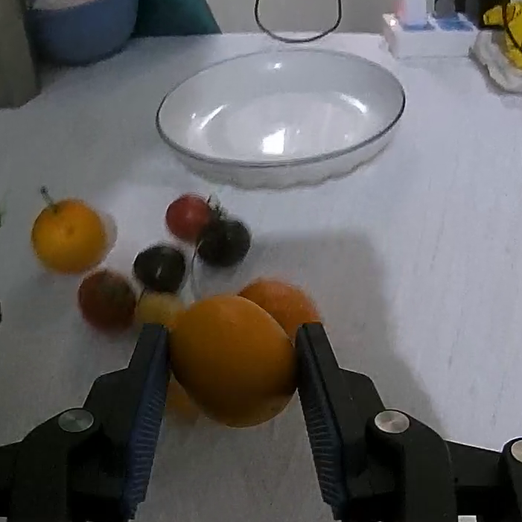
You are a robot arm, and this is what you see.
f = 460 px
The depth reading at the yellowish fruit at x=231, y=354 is 10.3 cm.
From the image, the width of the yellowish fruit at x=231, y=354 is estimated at 2.8 cm.
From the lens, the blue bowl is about 45.5 cm away.
